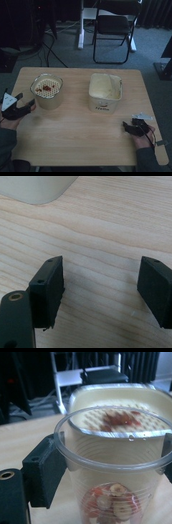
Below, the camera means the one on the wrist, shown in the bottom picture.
Need depth of the point at x=127, y=368 from the camera.
I'd estimate 2.22 metres.
Need depth of the point at x=87, y=381 from the camera.
I'd estimate 1.33 metres.
Need depth of the point at x=13, y=377 from the camera.
I'd estimate 1.44 metres.
Need depth of the point at x=15, y=390 from the camera.
I'd estimate 1.56 metres.
Need depth of the point at x=38, y=398 from the camera.
I'd estimate 2.13 metres.
Need depth of the point at x=26, y=448 from the camera.
I'd estimate 0.34 metres.
What's the distance to the point at x=85, y=398 from the camera position?
The depth is 0.24 metres.
